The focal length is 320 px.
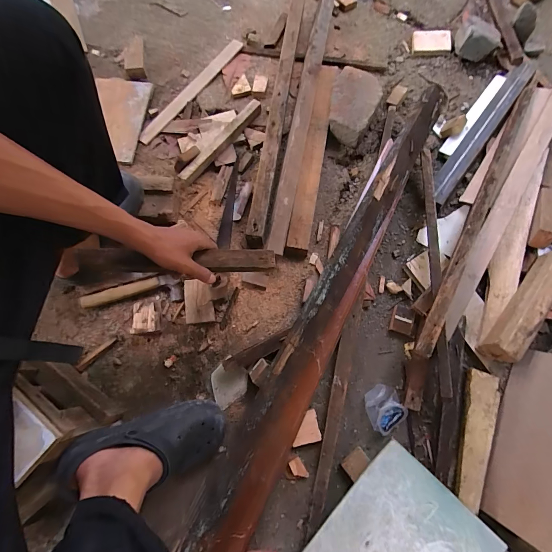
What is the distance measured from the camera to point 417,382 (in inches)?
25.87

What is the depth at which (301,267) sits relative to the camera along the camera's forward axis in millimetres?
764

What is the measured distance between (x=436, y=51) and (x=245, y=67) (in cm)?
60.8

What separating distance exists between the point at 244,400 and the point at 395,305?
40.4 centimetres

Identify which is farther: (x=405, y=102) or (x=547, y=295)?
(x=405, y=102)

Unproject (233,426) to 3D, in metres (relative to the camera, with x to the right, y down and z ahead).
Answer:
(-0.087, 0.313, 0.670)

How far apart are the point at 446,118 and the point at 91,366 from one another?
1133 mm

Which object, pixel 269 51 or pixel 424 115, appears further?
pixel 269 51

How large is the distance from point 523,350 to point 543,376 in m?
0.06

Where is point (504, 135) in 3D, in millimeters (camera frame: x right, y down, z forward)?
(594, -364, 803)

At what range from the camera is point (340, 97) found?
836 mm

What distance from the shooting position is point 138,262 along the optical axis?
0.48 meters

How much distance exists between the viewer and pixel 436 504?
563 mm

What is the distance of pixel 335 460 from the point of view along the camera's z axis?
0.65 metres

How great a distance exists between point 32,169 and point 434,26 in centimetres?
129.5

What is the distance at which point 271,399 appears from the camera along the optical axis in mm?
611

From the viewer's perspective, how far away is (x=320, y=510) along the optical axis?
597 mm

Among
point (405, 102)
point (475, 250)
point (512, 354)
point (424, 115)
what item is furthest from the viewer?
point (405, 102)

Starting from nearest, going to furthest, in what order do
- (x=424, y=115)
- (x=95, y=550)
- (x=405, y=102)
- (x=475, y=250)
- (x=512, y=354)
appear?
(x=95, y=550) → (x=512, y=354) → (x=475, y=250) → (x=424, y=115) → (x=405, y=102)

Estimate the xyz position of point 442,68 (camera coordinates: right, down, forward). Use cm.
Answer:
(52.3, -65.2, 97.2)

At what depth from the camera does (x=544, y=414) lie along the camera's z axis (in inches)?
22.97

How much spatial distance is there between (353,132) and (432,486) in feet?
2.60

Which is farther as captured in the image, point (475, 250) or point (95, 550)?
point (475, 250)
